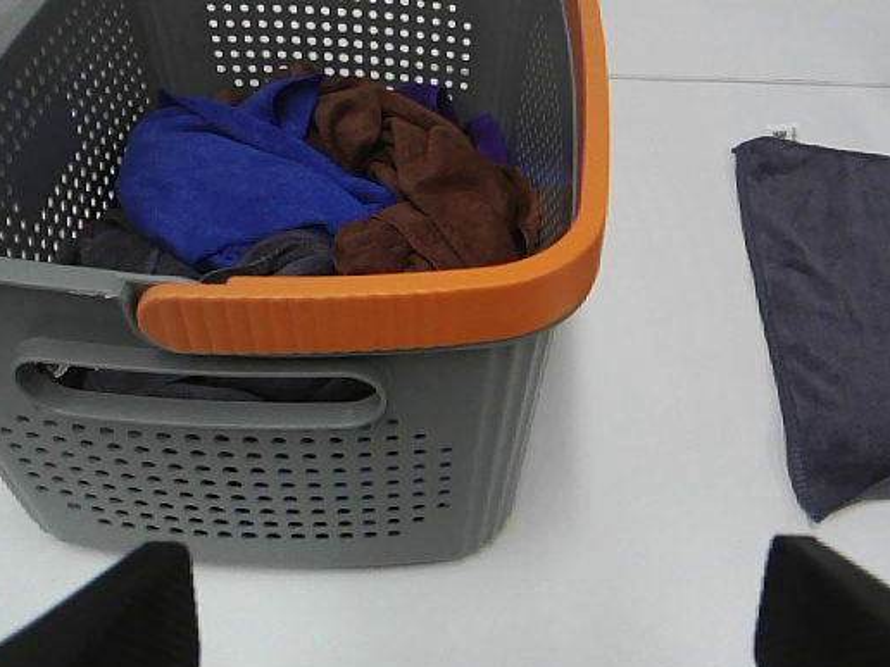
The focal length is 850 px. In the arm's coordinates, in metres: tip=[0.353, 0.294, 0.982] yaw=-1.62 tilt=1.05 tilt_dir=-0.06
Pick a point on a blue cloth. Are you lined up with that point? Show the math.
Blue cloth: at (216, 176)
Spot straight below the gripper: below the image
Error right in the image: about -0.133 m
Error up in the image: about 0.332 m
Image right, in the arm's axes = (cos(yaw), sin(yaw)) = (cos(-1.62), sin(-1.62)) = (-0.049, -0.999)
Image up, in the arm's axes = (-sin(yaw), cos(yaw)) = (0.999, -0.049)
Move = error right * image right + error up * image up = -0.133 * (-0.049, -0.999) + 0.332 * (0.999, -0.049) = (0.338, 0.117) m
Target = tip + move = (0.353, 0.294) + (0.338, 0.117) = (0.691, 0.411) m
Length of the move = sqrt(0.338^2 + 0.117^2) = 0.358 m
Lined up (within 0.02 m)? 0.358 >= 0.02, so no
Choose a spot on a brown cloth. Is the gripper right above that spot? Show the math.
Brown cloth: at (470, 211)
Spot straight below the gripper: below the image
Error right in the image: about 0.005 m
Error up in the image: about 0.300 m
Image right, in the arm's axes = (cos(yaw), sin(yaw)) = (cos(-1.62), sin(-1.62)) = (-0.049, -0.999)
Image up, in the arm's axes = (-sin(yaw), cos(yaw)) = (0.999, -0.049)
Move = error right * image right + error up * image up = 0.005 * (-0.049, -0.999) + 0.300 * (0.999, -0.049) = (0.299, -0.020) m
Target = tip + move = (0.353, 0.294) + (0.299, -0.020) = (0.652, 0.274) m
Length of the move = sqrt(0.299^2 + (-0.020)^2) = 0.300 m
Lined up (within 0.02 m)? 0.300 >= 0.02, so no
